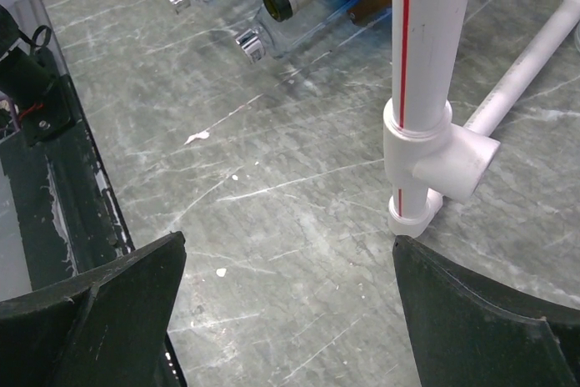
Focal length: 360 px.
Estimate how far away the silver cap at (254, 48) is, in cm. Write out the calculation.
True size ≈ 3.1 cm
Edges: (243, 32), (261, 58)
Size in the image = √((261 - 243)² + (58 - 32)²) = 32 px
Distance = focal length × true size / size in the image = 360 × 3.1 / 32 = 34.9 cm
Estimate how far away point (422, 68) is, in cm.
13.9
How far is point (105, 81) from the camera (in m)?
0.528
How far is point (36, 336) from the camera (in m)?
0.068
